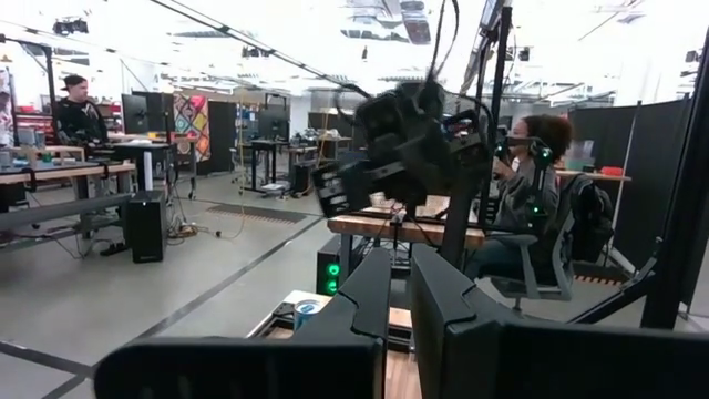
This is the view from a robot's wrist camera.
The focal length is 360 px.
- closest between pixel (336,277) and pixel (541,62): pixel (336,277)
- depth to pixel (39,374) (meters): 1.91
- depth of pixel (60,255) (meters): 3.48
